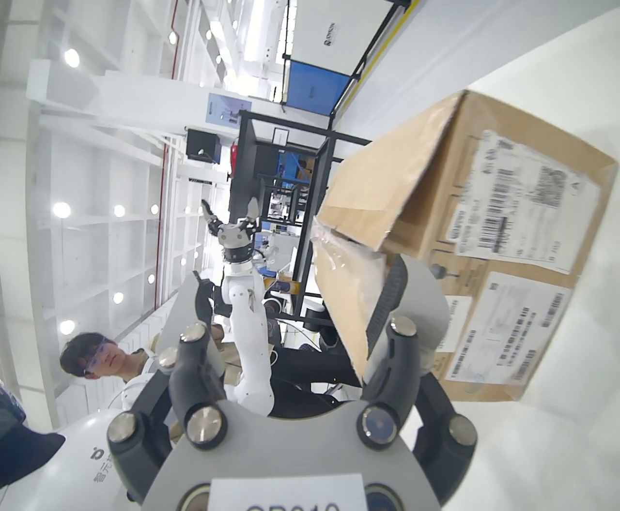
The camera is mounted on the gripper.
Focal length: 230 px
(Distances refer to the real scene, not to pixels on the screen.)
I'd like to know the distance between the spot at pixel [333, 362] and the spot at pixel [473, 121].
104 cm.
From where this photo was taken, how far away is the spot at pixel [467, 113]?
14 cm.
What's the depth of the spot at pixel [140, 120] in this frame?
311 cm.
If I'm looking through this camera, how far away is the spot at pixel [333, 362]?
102 cm.
Determine the distance from the spot at pixel [273, 352] to the spot at pixel [257, 345].
41 cm.
